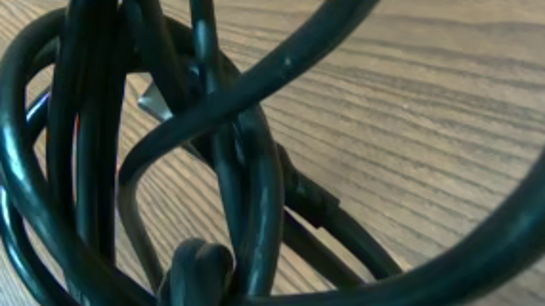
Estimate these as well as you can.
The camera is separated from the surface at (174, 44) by 10.5 cm.
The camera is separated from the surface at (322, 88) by 30.9 cm.
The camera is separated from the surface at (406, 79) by 28.6 cm.
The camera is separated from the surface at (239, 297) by 8.3 cm.
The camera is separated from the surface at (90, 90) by 10.6 cm.
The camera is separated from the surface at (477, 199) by 24.2 cm.
